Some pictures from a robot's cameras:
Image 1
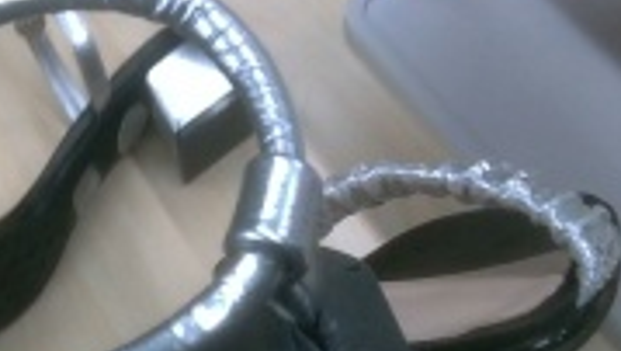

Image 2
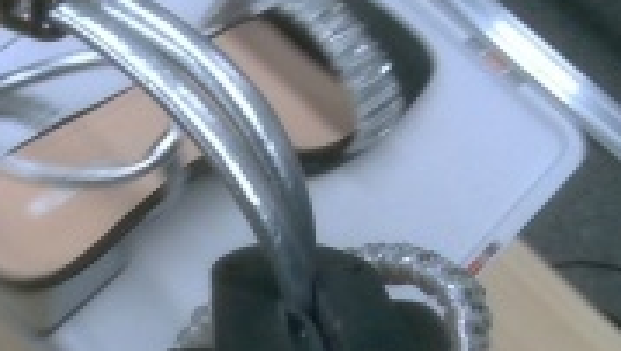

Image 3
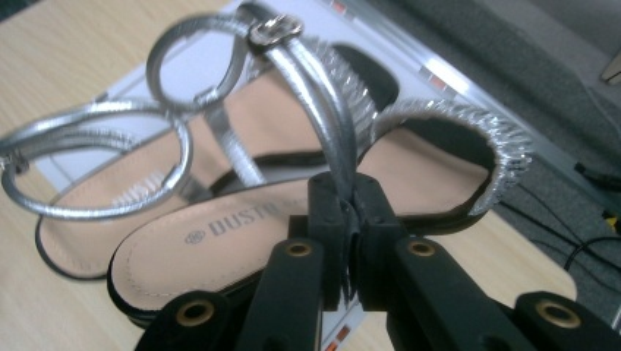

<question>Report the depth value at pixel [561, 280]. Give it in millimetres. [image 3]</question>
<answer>394 millimetres</answer>
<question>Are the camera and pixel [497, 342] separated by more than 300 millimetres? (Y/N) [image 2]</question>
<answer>Y</answer>
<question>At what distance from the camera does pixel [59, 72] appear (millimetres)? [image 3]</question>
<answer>424 millimetres</answer>
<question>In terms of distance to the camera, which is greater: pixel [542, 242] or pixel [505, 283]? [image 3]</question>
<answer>pixel [542, 242]</answer>
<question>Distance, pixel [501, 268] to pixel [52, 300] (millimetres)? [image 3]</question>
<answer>523 millimetres</answer>
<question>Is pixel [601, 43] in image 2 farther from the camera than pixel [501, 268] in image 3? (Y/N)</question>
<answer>Y</answer>
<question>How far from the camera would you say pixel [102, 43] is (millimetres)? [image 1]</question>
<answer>418 millimetres</answer>
